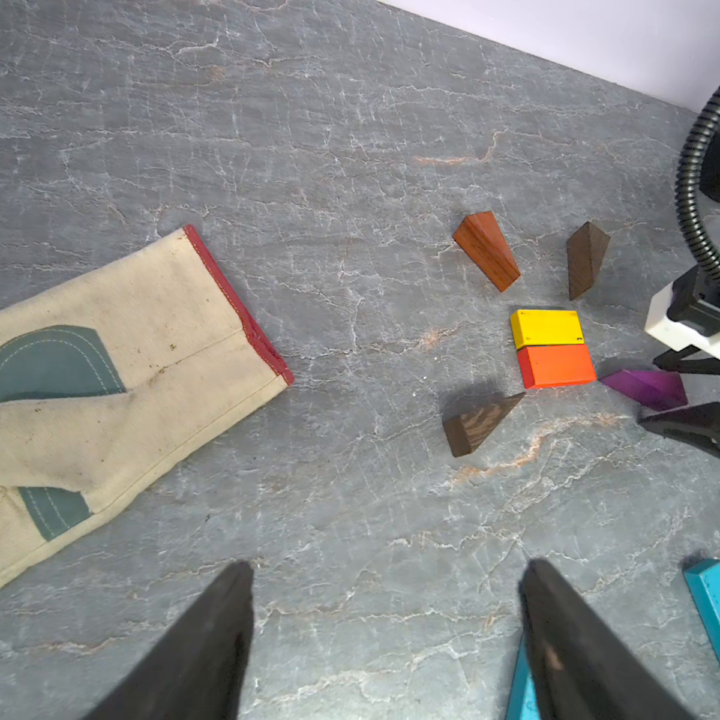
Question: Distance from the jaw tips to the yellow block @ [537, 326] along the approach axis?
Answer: 24.8 centimeters from the fingertips.

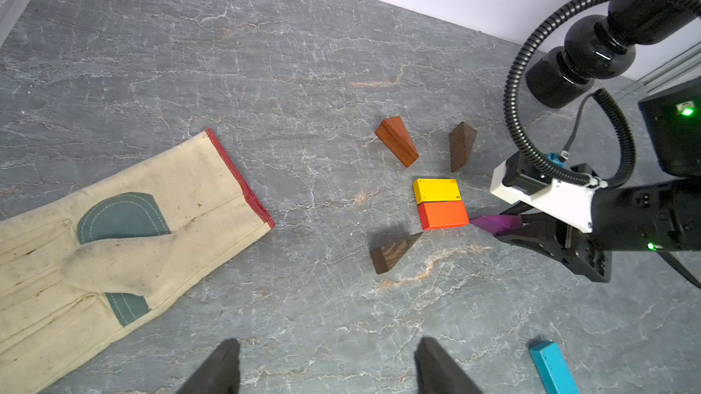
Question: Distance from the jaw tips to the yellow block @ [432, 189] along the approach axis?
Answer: 25.2 centimeters from the fingertips.

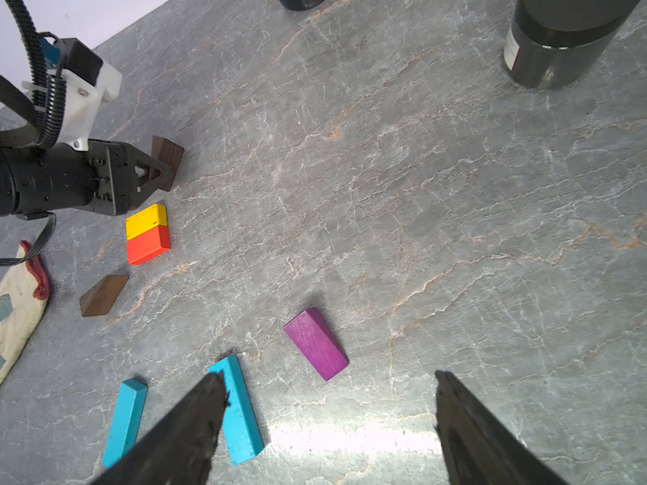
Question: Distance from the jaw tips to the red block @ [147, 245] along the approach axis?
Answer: 24.5 centimeters from the fingertips.

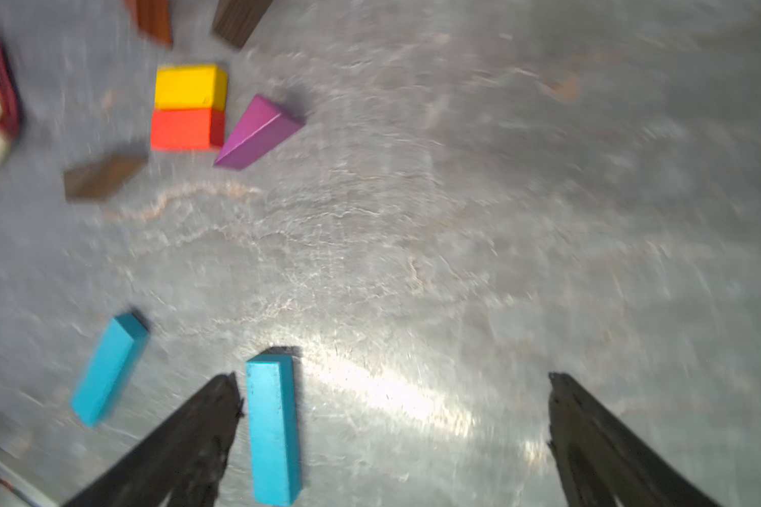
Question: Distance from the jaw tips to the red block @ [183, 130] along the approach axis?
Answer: 19.7 centimeters from the fingertips.

